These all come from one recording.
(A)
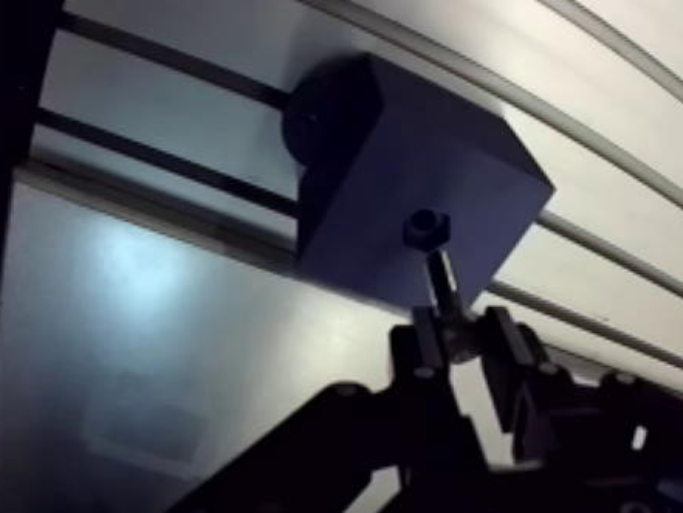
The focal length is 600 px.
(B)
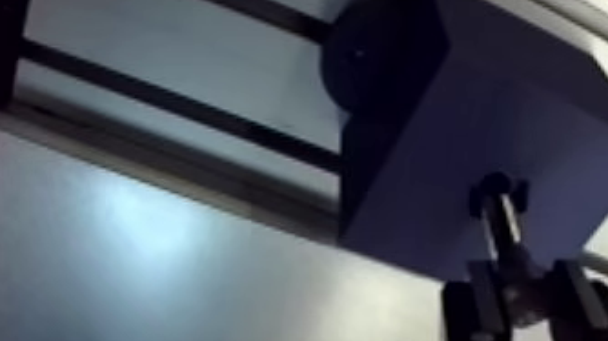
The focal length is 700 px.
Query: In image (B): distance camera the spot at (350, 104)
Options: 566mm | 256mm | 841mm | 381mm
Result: 256mm
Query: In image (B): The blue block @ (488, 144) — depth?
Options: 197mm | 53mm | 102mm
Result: 197mm
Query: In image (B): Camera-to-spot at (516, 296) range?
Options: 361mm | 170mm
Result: 170mm
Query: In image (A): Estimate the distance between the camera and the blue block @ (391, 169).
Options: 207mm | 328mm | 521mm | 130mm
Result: 207mm
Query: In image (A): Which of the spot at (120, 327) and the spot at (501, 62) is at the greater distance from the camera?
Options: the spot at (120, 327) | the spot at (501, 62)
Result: the spot at (120, 327)
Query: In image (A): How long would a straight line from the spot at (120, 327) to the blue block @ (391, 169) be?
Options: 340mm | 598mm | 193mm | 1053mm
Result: 193mm
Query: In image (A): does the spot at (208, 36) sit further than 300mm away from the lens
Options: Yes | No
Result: No
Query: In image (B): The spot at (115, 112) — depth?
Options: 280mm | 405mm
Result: 280mm
